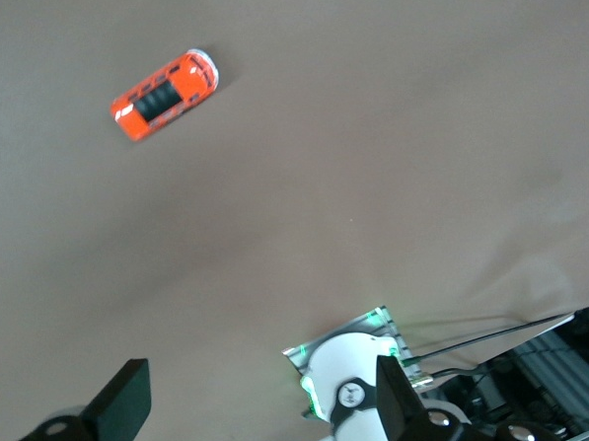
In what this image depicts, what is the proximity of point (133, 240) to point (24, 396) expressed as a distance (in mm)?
363

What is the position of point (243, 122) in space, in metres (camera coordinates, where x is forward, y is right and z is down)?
(0.485, -0.066, -0.124)

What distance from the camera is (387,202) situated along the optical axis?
57.2 centimetres

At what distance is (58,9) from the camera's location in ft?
1.314

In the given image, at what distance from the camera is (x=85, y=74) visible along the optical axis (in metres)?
0.432

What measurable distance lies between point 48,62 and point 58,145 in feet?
0.314

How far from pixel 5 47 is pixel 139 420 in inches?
17.92

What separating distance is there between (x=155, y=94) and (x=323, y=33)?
0.683 feet

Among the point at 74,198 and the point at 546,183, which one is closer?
the point at 74,198

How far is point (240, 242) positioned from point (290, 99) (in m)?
0.215

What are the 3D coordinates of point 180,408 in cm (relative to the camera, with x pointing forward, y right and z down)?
(70.2, -21.2, 34.9)

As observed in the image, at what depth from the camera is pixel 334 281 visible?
625 millimetres

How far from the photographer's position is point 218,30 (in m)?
0.434

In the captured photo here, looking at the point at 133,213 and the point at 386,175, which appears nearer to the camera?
the point at 133,213

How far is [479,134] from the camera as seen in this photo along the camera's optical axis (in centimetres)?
54.5

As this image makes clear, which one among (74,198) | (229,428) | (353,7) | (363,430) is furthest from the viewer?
(229,428)

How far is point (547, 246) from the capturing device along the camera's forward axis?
2.170 ft

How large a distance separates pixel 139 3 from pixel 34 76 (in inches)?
5.79

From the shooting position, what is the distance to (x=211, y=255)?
56.6 cm

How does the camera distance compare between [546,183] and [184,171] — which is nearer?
[184,171]

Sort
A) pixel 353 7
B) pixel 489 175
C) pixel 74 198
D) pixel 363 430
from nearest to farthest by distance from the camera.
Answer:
1. pixel 353 7
2. pixel 74 198
3. pixel 363 430
4. pixel 489 175

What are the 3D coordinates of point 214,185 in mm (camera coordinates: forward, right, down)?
(517, -109, -47)

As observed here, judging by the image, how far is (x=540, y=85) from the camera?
0.524 meters
